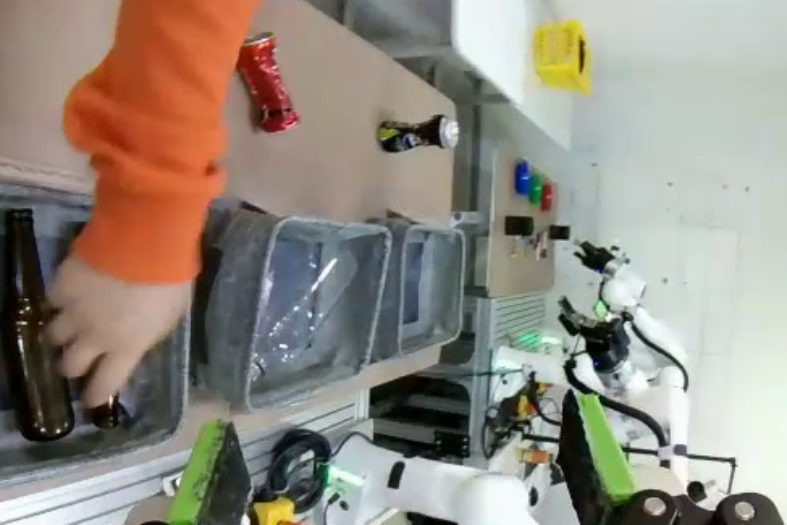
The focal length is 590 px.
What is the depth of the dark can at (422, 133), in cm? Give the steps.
Physical span ≈ 13.9 cm
Edge pixels: (377, 136), (457, 131)
Apparent span = √((457 − 377)² + (136 − 131)²) = 80 px
Distance from the camera = focal length × physical span / apparent span = 590 × 13.9 / 80 = 102.5 cm
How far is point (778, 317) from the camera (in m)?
3.004
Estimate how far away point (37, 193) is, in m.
0.383
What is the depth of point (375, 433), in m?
2.422
